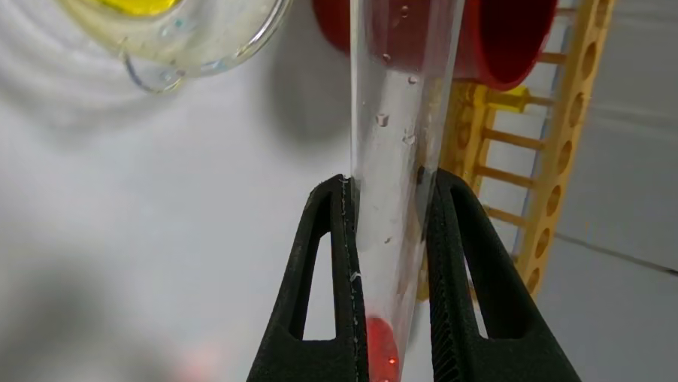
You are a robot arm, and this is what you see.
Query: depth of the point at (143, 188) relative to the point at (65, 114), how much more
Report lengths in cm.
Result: 2.8 cm
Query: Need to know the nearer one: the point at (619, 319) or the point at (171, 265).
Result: The point at (171, 265)
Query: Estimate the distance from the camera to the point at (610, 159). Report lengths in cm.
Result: 47.2 cm
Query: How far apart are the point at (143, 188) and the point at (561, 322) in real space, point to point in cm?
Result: 47.9 cm
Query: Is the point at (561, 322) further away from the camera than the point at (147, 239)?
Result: Yes
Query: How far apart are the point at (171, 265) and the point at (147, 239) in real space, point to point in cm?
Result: 1.8 cm
